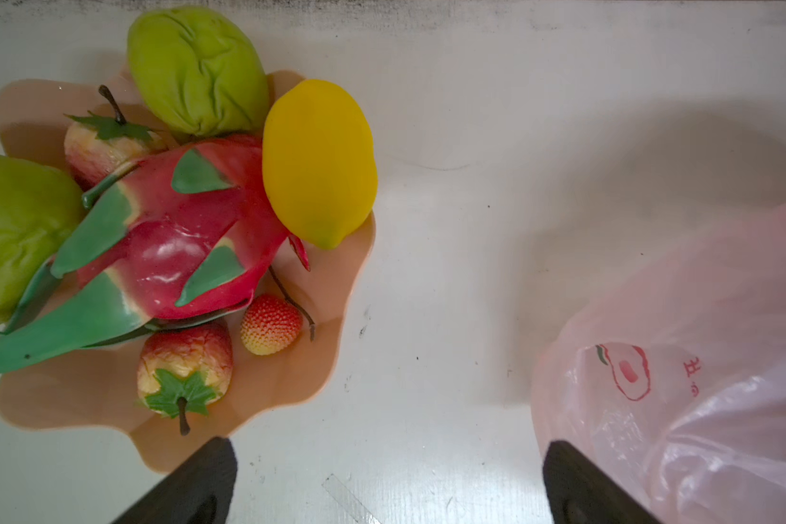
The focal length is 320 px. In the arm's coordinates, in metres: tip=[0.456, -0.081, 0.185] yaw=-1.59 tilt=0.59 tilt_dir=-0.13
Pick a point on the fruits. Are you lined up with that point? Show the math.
Fruits: pixel (172, 240)
Going straight down, the gripper lands at: (371, 371)
Gap right in the picture ≈ -0.103 m
Gap up in the picture ≈ 0.077 m
Picture right, in the arm's axes = (cos(yaw), sin(yaw)) = (cos(-1.59), sin(-1.59)) = (-0.019, -1.000)
Picture up, in the arm's axes = (-sin(yaw), cos(yaw)) = (1.000, -0.019)
Move = gap right × picture right + gap up × picture up = -0.103 × (-0.019, -1.000) + 0.077 × (1.000, -0.019) = (0.079, 0.102) m
Target = tip + move = (0.456, -0.081) + (0.079, 0.102) = (0.535, 0.021) m
Distance to move = √(0.079² + 0.102²) = 0.129 m
Lined up (within 0.02 m)? 0.129 ≥ 0.02, so no
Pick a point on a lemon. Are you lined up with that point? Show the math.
Lemon: pixel (318, 160)
Going straight down, the gripper lands at: (371, 371)
Gap right in the picture ≈ -0.029 m
Gap up in the picture ≈ 0.110 m
Picture right, in the arm's axes = (cos(yaw), sin(yaw)) = (cos(-1.59), sin(-1.59)) = (-0.019, -1.000)
Picture up, in the arm's axes = (-sin(yaw), cos(yaw)) = (1.000, -0.019)
Move = gap right × picture right + gap up × picture up = -0.029 × (-0.019, -1.000) + 0.110 × (1.000, -0.019) = (0.111, 0.027) m
Target = tip + move = (0.456, -0.081) + (0.111, 0.027) = (0.567, -0.054) m
Distance to move = √(0.111² + 0.027²) = 0.114 m
Lined up (within 0.02 m)? 0.114 ≥ 0.02, so no
